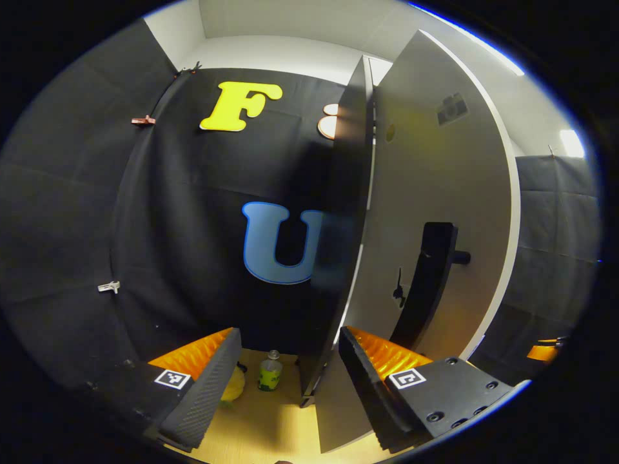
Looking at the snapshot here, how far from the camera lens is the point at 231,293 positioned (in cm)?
65.4

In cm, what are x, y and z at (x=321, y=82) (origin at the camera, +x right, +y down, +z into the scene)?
(7.9, -76.8, 69.7)

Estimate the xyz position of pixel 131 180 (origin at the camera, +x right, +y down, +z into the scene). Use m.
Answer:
(-0.630, -0.216, 0.513)

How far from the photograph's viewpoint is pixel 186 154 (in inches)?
23.55

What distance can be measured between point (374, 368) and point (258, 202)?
64.6 centimetres

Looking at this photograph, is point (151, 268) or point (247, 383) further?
point (151, 268)

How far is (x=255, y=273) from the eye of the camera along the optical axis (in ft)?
2.182

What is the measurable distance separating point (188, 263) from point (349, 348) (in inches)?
26.41

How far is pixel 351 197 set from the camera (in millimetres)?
365

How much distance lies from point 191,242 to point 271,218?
293mm

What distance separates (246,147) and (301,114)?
270mm

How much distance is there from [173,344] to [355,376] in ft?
2.961

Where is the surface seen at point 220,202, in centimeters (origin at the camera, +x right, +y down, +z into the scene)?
(-29.9, -11.6, 64.1)

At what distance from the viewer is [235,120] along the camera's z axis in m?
0.639

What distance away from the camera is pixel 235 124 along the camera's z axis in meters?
0.640

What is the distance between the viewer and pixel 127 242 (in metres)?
0.525

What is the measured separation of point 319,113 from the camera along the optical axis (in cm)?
69.9

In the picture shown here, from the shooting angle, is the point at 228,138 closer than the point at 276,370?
No

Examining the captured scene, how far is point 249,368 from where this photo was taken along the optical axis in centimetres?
53.7

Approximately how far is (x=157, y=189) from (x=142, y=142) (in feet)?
0.784

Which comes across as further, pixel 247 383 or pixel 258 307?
pixel 258 307
